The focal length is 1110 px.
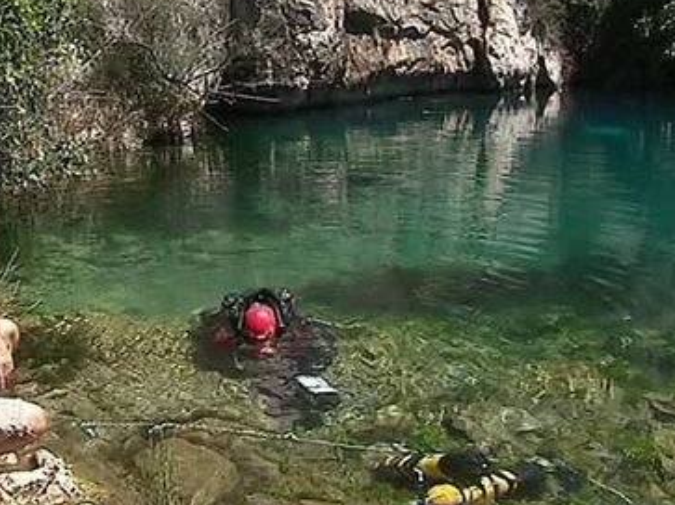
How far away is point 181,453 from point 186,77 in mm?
14708

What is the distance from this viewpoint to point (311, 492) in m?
7.03

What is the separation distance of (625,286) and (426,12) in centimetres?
1811

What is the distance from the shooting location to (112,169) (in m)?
18.6

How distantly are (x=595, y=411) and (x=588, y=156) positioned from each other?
43.1ft

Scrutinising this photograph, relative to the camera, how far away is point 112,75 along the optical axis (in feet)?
66.8

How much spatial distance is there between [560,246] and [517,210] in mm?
2192

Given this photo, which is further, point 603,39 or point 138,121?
point 603,39

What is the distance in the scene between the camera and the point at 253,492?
6994mm

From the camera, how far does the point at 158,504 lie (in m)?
6.31

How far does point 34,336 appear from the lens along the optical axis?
9.64 m

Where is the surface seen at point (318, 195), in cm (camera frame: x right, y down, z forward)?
(-28, -86, 1687)

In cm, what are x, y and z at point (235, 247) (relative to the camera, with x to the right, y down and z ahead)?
(-125, -6, 1345)

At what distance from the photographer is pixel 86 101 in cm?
1951

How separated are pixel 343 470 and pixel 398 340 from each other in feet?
8.98

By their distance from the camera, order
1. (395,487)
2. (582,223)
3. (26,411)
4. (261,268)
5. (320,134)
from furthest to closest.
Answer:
(320,134) → (582,223) → (261,268) → (395,487) → (26,411)

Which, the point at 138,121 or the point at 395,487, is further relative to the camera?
the point at 138,121

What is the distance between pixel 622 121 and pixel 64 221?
15852mm

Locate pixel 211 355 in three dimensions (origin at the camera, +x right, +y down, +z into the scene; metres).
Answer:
(-1.07, 0.87, 9.32)

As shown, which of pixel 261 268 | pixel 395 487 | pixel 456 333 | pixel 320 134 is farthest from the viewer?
pixel 320 134

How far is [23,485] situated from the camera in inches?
207

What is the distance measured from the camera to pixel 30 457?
239 inches

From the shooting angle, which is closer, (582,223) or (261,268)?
(261,268)
